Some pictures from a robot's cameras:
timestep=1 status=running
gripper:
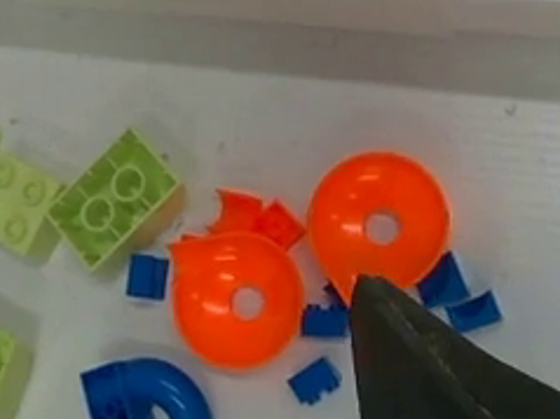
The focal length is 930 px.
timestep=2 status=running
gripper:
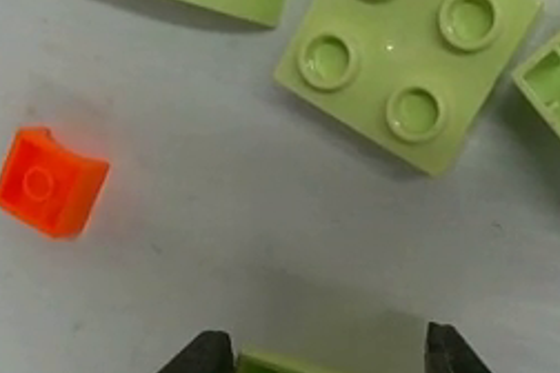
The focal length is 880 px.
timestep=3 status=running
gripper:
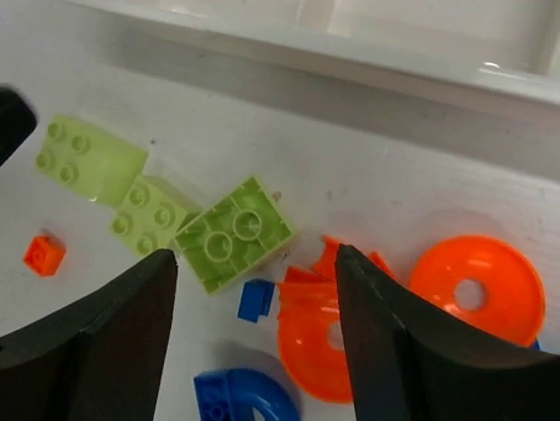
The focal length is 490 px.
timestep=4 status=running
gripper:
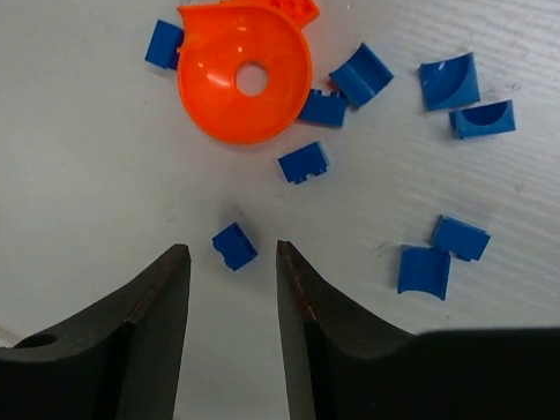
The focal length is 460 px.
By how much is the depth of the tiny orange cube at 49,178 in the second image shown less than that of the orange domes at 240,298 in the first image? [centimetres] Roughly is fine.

16

